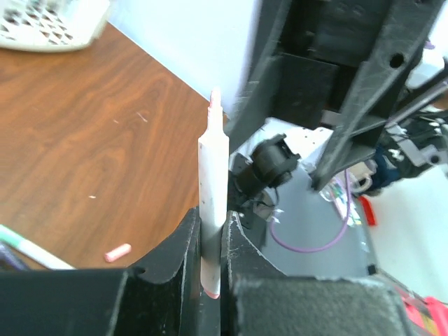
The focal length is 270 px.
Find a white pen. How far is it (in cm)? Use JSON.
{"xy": [213, 141], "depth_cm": 10.3}
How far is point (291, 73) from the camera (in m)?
0.19
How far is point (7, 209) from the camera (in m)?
0.31
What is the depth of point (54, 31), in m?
0.46
